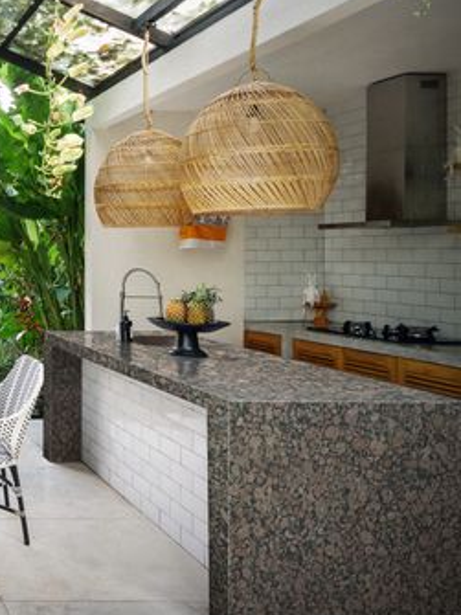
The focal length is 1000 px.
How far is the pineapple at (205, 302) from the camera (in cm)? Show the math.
Edge pixels: (202, 284), (202, 325)
True span ≈ 20.8 cm
Span in the image = 325 - 284 = 41 px
Distance from the camera = focal length × true span / span in the image = 1000 × 20.8 / 41 = 507.3 cm
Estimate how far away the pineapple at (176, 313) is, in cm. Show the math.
Edge pixels: (175, 298), (175, 324)
True span ≈ 13.6 cm
Span in the image = 324 - 298 = 26 px
Distance from the camera = focal length × true span / span in the image = 1000 × 13.6 / 26 = 523.1 cm
